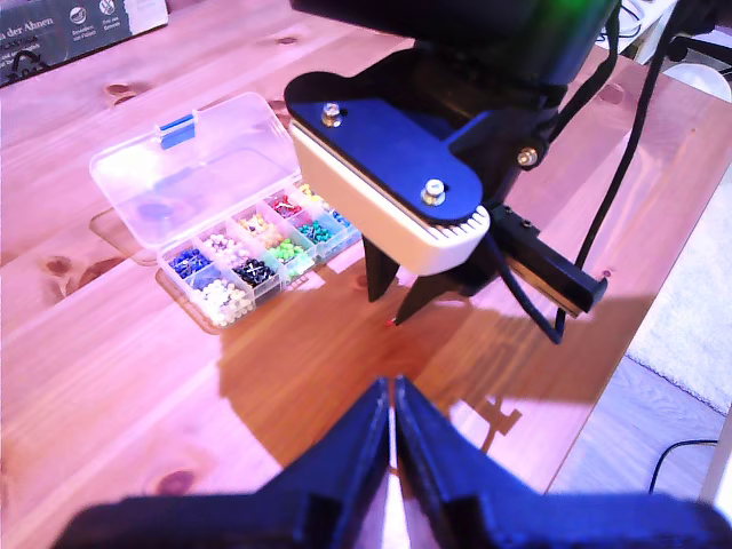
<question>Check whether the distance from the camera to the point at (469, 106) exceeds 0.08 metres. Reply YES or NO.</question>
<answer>YES</answer>
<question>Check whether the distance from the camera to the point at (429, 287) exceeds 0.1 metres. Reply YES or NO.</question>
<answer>YES</answer>
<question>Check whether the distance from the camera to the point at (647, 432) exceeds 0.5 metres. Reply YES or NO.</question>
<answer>YES</answer>
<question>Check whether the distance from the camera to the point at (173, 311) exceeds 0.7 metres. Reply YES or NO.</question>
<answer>NO</answer>
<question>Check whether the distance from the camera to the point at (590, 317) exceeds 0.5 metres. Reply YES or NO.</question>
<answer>NO</answer>
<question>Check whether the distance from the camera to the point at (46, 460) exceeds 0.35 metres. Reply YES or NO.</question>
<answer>NO</answer>
